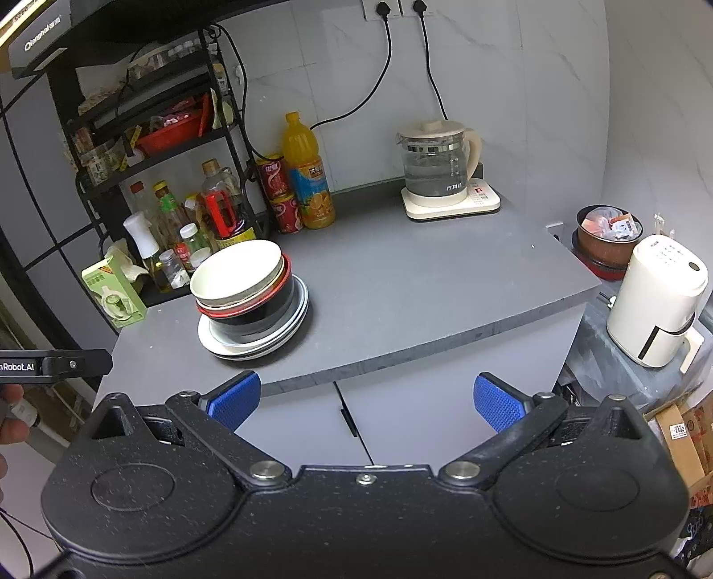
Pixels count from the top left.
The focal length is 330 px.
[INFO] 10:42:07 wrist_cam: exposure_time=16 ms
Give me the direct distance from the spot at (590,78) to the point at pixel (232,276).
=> about 43.4 in
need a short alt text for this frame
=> Wrist-camera view of a gripper in front of a kitchen counter with stacked dishes and a spice rack.
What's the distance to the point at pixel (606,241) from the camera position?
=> about 29.4 in
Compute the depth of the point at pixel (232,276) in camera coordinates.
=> about 18.8 in
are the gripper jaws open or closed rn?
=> The jaws are open, with a wide gap between the blue pads.
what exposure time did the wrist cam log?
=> It logged an exposure time of 16 ms.
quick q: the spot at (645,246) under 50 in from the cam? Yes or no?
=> yes
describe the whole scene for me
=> A black gripper with blue pads faces a grey kitchen counter against a white marbled wall. On the counter are a stack of dishes, a glass kettle and a yellow bottle, with a black rack of bottles and jars on the left. A white appliance with a handle and a brown pot sit off to the right.
